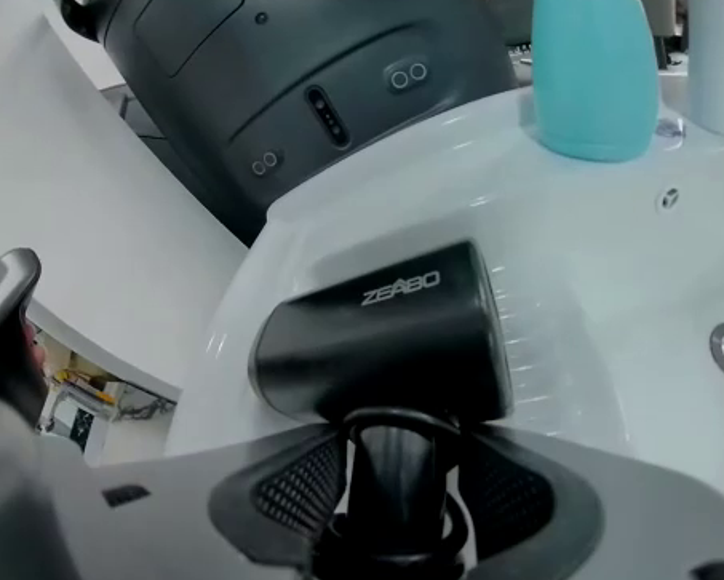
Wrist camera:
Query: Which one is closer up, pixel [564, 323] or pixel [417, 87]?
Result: pixel [564, 323]
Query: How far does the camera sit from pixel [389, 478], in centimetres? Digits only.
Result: 7.7
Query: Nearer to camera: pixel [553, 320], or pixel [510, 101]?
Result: pixel [553, 320]
